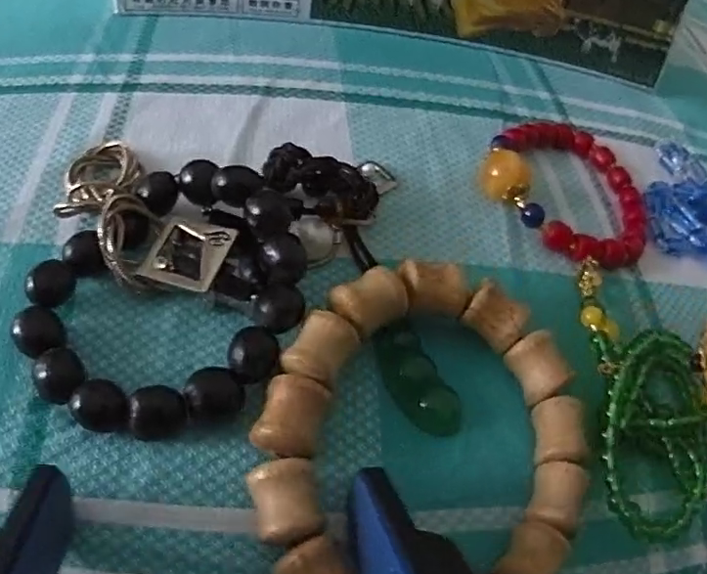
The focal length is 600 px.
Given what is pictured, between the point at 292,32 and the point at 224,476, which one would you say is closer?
the point at 224,476

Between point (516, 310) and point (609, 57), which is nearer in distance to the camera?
point (516, 310)

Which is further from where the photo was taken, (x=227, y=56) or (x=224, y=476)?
(x=227, y=56)

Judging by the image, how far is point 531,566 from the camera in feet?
0.37

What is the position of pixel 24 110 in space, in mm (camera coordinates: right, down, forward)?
(-112, -65, 184)

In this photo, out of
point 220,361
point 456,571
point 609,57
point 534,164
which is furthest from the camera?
point 609,57

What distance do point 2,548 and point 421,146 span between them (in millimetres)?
176

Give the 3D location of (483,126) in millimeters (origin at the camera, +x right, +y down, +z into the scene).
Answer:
(51, -60, 222)

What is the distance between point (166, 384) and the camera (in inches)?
5.19

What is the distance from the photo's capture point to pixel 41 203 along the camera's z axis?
159 millimetres

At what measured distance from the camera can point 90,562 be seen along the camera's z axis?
10.4 cm

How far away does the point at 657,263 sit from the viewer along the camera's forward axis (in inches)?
7.76

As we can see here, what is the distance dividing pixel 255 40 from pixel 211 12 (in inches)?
1.10

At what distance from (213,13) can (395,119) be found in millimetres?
98

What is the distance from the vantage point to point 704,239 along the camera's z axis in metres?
0.20

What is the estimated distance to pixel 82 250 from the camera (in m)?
0.14

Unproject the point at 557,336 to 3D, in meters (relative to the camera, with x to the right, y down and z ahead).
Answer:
(0.059, 0.013, 0.166)

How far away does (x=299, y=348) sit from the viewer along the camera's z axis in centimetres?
13.1

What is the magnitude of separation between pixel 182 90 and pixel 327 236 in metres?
0.09

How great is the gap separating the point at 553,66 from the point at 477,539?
230 millimetres

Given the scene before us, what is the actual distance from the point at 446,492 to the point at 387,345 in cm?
3.8

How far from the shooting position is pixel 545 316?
0.556ft

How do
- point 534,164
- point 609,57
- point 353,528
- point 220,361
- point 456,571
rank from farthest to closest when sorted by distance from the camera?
1. point 609,57
2. point 534,164
3. point 220,361
4. point 353,528
5. point 456,571
